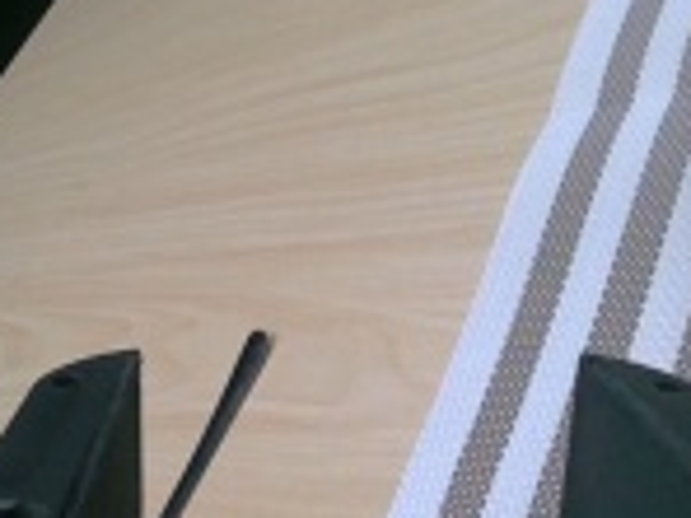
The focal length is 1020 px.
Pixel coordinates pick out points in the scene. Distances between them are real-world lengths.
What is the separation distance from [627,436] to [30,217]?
18.01 inches

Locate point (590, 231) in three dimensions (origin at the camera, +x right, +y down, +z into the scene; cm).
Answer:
(6.1, -0.7, 26.2)

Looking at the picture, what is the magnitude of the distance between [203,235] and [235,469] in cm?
12.2

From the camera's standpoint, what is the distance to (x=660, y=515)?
0.084 metres

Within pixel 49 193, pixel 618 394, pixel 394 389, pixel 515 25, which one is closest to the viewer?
pixel 618 394

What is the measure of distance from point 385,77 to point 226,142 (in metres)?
0.080

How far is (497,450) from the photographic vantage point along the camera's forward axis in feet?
0.769

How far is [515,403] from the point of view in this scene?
24.0 centimetres

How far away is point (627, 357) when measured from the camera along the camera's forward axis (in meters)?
0.230

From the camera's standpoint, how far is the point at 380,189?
1.086ft

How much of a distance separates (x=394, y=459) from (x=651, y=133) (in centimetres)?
10.7

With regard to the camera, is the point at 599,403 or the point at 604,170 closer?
the point at 599,403

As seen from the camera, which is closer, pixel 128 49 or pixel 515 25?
pixel 515 25

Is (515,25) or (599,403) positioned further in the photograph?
(515,25)

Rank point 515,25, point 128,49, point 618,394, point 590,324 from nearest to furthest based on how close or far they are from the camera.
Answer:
point 618,394 < point 590,324 < point 515,25 < point 128,49

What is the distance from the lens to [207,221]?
15.33 inches

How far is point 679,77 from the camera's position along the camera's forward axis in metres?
0.280

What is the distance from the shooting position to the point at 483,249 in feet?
0.926

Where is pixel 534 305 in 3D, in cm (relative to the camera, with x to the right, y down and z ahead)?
(4.6, 1.2, 25.7)

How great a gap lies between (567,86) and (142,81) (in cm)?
27.8

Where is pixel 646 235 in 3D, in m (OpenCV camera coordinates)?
(0.071, -0.005, 0.250)

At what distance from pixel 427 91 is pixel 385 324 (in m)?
0.100

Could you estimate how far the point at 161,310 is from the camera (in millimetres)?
369
